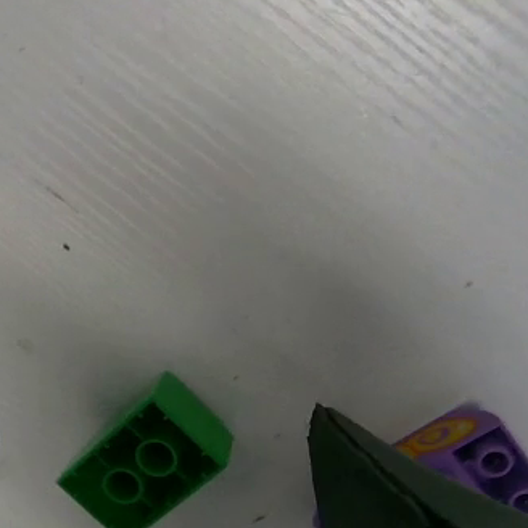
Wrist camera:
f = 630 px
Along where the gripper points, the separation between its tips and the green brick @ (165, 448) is 2.1 centimeters.
